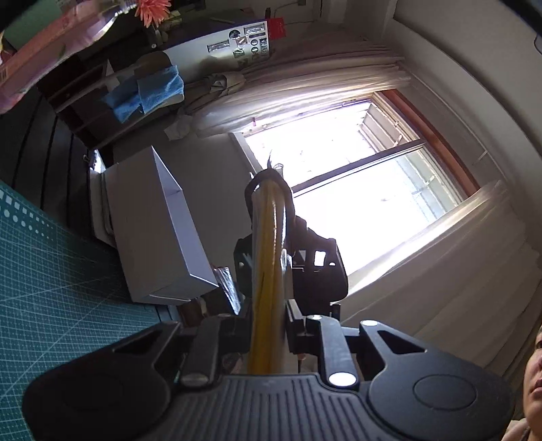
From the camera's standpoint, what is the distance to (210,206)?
131.2cm

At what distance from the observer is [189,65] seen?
1.242 metres

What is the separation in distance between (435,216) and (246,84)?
1594 mm

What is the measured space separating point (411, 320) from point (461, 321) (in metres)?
0.344

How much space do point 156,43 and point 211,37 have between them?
339mm

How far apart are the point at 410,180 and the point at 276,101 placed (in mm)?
1081

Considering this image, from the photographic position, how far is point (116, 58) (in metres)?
1.048

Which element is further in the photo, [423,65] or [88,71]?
[423,65]

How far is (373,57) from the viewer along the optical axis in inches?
56.55

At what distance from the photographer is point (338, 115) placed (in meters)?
1.741

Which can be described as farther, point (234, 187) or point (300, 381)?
point (234, 187)

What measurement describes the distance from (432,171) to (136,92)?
194.1 centimetres

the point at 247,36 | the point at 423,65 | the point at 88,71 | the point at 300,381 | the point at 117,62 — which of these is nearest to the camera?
the point at 300,381

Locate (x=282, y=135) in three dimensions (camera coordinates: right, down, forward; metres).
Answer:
(0.091, -0.741, 1.569)

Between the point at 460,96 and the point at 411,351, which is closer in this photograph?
the point at 411,351

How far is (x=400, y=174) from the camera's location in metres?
1.560

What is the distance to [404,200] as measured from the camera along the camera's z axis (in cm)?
149.9

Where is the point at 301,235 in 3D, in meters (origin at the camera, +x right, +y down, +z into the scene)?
(0.028, -0.009, 0.214)

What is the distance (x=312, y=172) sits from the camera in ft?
4.838

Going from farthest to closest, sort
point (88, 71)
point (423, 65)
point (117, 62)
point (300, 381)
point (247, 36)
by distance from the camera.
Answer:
point (423, 65)
point (247, 36)
point (117, 62)
point (88, 71)
point (300, 381)

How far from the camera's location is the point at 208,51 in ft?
3.937

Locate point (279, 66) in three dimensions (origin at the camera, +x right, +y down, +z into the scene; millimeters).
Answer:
(75, -1231, 1406)

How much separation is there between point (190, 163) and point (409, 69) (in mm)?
1953
